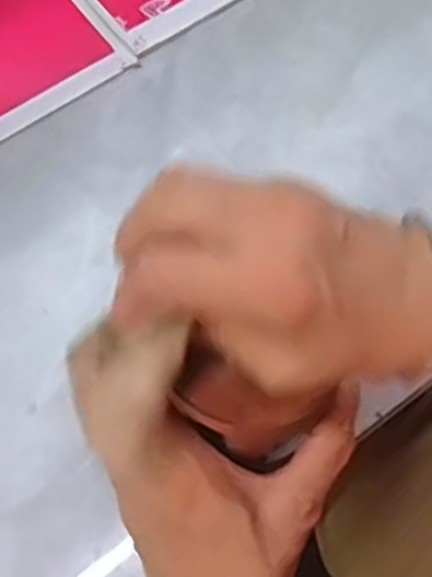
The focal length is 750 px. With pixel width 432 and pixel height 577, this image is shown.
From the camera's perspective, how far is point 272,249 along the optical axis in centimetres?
23.2

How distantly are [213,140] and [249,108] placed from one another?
3.2cm

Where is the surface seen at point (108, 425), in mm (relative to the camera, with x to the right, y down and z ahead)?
(-39, 49, 271)

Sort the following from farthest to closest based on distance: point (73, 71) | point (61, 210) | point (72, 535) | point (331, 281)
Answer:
point (73, 71) → point (61, 210) → point (72, 535) → point (331, 281)

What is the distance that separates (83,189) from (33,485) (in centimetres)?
16.8

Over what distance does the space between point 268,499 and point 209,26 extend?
0.30 meters

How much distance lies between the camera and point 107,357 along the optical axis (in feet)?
0.92

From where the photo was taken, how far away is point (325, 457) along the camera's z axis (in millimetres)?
314

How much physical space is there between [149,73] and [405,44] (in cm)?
16.4

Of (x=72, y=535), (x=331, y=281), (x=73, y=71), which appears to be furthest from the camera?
(x=73, y=71)

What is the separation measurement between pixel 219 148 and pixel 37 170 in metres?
0.11

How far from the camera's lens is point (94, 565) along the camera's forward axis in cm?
35.3

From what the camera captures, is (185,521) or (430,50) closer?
(185,521)

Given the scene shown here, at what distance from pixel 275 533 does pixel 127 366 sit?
0.10 m

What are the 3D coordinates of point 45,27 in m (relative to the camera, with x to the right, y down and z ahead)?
(-0.114, -0.174, 0.491)

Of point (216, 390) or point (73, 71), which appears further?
point (73, 71)

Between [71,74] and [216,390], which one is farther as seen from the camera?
[71,74]

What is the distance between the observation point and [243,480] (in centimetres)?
30.9

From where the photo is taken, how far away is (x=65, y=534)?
35.8 cm

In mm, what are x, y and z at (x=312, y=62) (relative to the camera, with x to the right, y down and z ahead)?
(60, -141, 467)

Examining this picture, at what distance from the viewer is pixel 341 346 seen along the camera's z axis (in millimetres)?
238

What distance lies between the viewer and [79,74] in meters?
0.45

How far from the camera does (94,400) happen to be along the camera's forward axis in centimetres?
28.0
